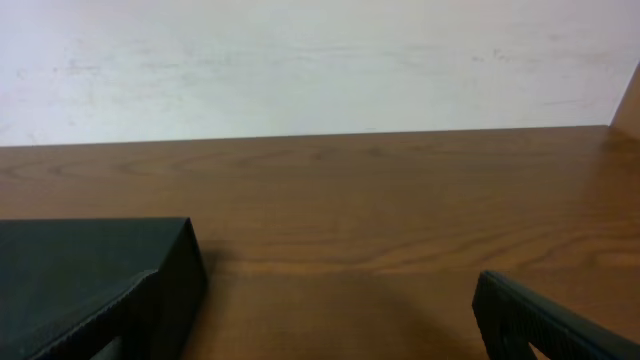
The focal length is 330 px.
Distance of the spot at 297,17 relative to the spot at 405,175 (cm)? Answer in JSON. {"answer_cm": 30.1}
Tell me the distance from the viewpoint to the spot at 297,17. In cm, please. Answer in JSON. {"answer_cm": 51.4}
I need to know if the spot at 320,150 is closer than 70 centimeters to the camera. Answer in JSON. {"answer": true}
